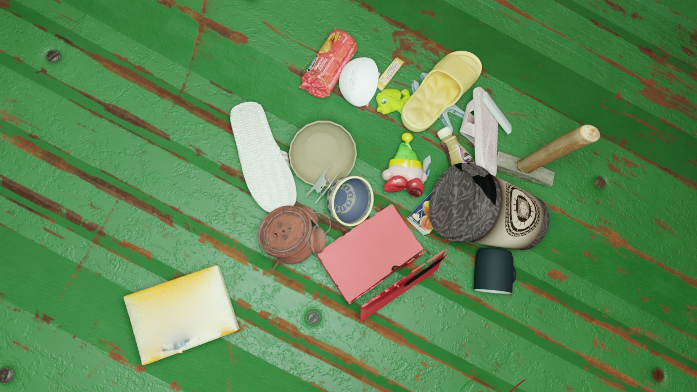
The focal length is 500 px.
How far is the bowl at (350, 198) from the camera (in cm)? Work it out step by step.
Opposite edges: (350, 175), (350, 226)
True size: about 11.6 cm
Size in pixels = 226 - 175 = 51 px
Depth = focal length * true size / size in pixels = 500 * 11.6 / 51 = 113.7 cm
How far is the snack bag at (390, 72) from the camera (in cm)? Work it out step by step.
Opposite edges: (400, 59), (377, 88)
True size: about 9.2 cm
Size in pixels = sqrt((400 - 377)^2 + (88 - 59)^2) = 37 px
Depth = focal length * true size / size in pixels = 500 * 9.2 / 37 = 124.3 cm
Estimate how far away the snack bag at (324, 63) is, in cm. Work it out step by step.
Opposite edges: (347, 33), (310, 94)
True size: about 17.0 cm
Size in pixels = sqrt((347 - 310)^2 + (94 - 33)^2) = 71 px
Depth = focal length * true size / size in pixels = 500 * 17.0 / 71 = 119.7 cm
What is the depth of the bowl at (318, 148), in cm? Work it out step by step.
Opposite edges: (288, 153), (356, 153)
True size: about 15.6 cm
Size in pixels = 356 - 288 = 68 px
Depth = focal length * true size / size in pixels = 500 * 15.6 / 68 = 114.7 cm
